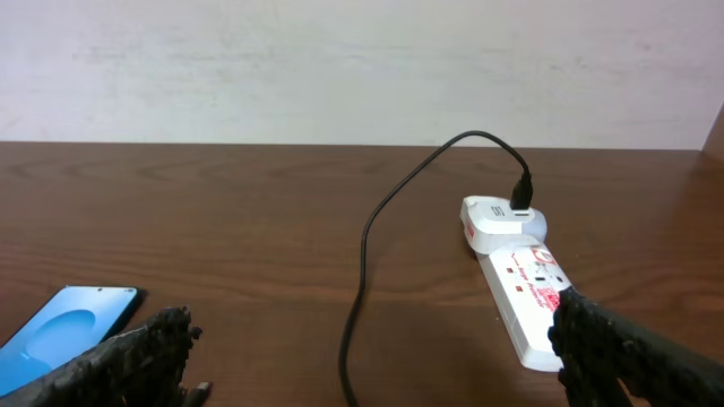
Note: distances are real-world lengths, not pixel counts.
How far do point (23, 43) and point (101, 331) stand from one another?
1.714 ft

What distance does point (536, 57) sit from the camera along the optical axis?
53.2 centimetres

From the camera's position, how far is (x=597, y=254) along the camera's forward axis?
37.4 centimetres

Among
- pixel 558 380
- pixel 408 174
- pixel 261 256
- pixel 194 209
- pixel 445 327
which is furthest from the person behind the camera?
pixel 408 174

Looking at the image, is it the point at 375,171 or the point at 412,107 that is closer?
the point at 375,171

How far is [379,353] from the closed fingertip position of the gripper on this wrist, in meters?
0.20

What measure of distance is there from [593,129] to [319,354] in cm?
56.4

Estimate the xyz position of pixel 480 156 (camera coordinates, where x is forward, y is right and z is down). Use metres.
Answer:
(0.577, 0.191, -0.071)

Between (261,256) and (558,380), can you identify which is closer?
(558,380)

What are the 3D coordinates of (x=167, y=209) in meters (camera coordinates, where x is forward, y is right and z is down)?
(0.443, -0.231, 0.009)

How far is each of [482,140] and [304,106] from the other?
29.4 centimetres

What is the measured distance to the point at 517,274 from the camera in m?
0.31

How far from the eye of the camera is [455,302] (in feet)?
1.05

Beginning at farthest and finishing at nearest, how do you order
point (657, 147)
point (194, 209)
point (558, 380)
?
1. point (657, 147)
2. point (194, 209)
3. point (558, 380)

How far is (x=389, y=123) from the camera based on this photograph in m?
0.59

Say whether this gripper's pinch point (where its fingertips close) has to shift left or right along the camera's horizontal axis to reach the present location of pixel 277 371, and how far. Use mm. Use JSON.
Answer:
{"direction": "left", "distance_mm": 58}

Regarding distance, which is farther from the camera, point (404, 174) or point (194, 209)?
point (404, 174)

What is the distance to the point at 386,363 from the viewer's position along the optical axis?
0.27m

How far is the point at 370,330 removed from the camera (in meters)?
0.29

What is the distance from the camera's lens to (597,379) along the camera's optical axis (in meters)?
0.08

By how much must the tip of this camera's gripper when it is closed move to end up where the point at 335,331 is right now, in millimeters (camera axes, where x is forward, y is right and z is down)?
(197, -18, 69)

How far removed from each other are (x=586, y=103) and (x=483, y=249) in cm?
38.4

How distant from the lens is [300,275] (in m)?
0.35

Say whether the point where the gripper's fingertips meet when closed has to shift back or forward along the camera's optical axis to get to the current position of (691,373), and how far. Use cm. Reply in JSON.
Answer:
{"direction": "back", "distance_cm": 3.8}

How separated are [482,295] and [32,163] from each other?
658mm

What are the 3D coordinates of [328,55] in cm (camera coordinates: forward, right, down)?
(53.7, -4.4, -21.4)

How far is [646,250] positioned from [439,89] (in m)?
0.34
